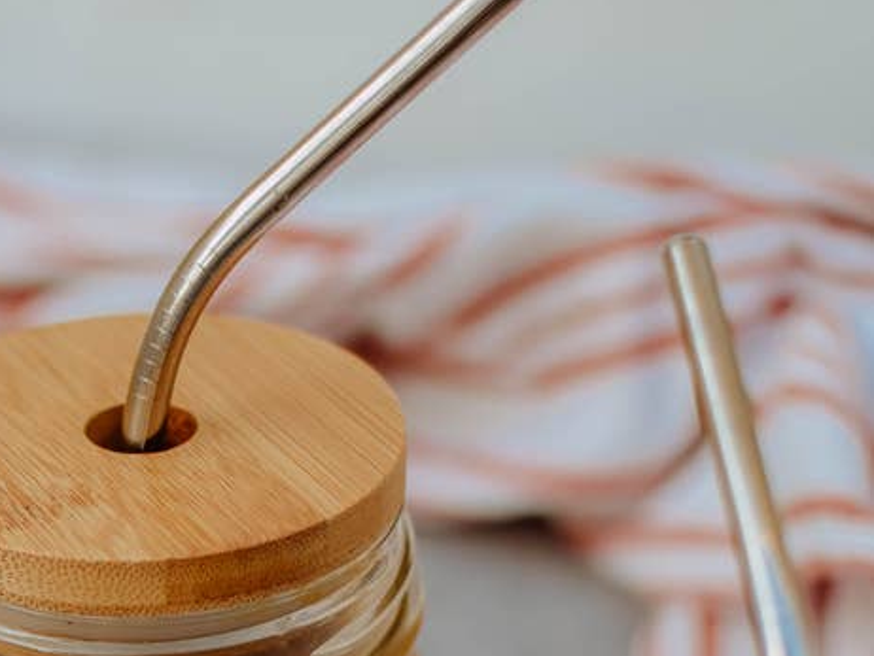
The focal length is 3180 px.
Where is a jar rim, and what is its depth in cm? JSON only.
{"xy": [167, 655], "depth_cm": 42.9}
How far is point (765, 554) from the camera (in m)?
0.38
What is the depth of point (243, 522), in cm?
42.2
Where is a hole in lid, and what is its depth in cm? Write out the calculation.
Location: (157, 441)
Endpoints: (84, 431), (197, 431)
Apparent span = 197 - 84 = 113 px
Physical span ≈ 1.6 cm
Depth = focal length · physical span / apparent span = 3180 · 1.6 / 113 = 45.0 cm
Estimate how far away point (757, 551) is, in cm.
38.4
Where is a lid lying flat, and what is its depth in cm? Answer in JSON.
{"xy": [150, 509], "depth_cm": 42.5}
